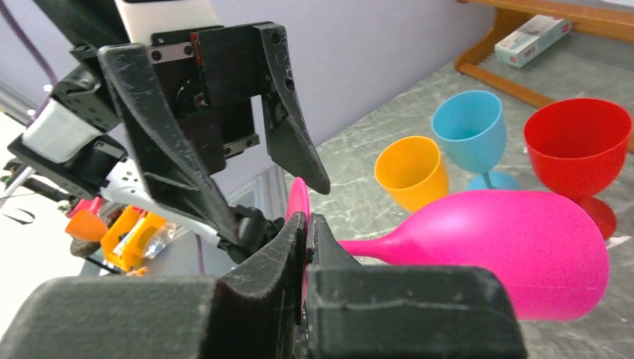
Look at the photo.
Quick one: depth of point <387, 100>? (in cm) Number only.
80
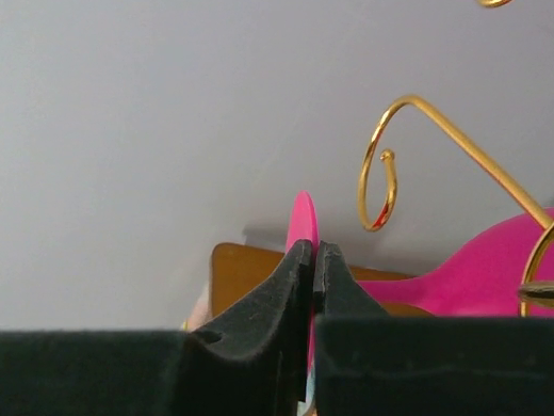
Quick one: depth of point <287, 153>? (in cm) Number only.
42
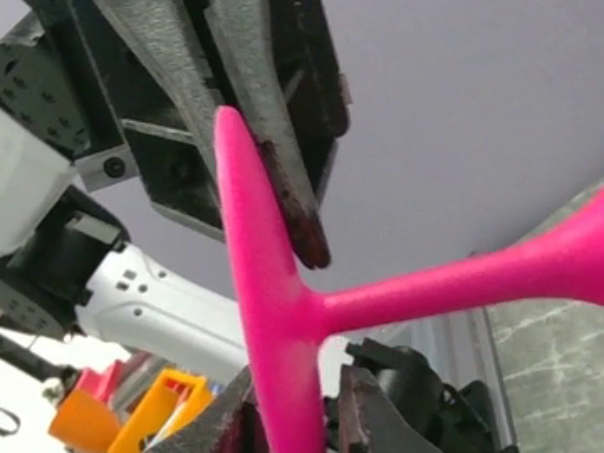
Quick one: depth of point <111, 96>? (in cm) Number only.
19
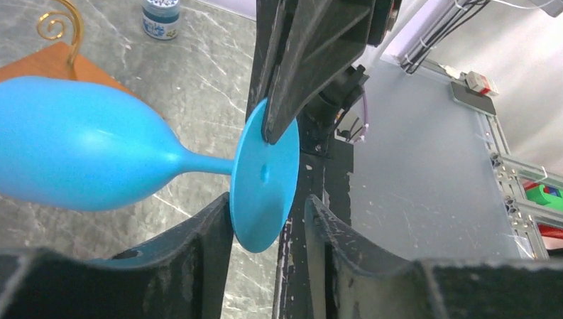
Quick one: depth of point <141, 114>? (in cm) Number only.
17
